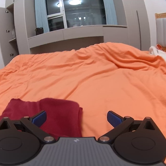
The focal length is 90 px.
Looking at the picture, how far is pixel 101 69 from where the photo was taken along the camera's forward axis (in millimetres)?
561

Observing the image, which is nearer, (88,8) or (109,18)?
(109,18)

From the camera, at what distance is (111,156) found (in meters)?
0.038

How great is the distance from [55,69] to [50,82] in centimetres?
23.0

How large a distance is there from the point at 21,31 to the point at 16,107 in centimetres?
184.1

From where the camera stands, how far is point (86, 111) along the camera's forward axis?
262 mm

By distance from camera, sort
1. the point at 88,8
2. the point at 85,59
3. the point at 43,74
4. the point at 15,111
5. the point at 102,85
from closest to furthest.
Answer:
the point at 15,111, the point at 102,85, the point at 43,74, the point at 85,59, the point at 88,8

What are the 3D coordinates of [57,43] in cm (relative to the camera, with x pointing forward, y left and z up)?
(166.8, 47.6, 76.9)

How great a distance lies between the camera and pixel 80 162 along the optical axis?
0.035 m

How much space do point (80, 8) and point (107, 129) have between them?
2.625 meters

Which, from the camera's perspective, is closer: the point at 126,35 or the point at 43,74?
the point at 43,74

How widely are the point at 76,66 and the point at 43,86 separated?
29.6 centimetres

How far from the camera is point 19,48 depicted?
149.3cm

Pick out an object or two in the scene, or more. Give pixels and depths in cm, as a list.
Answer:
- orange bedsheet (101,79): 46.2 cm

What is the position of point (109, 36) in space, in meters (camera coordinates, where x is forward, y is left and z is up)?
(1.476, -0.467, 0.808)

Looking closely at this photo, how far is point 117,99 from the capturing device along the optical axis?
300 mm

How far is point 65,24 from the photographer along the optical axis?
6.388ft

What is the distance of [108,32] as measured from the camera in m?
1.443
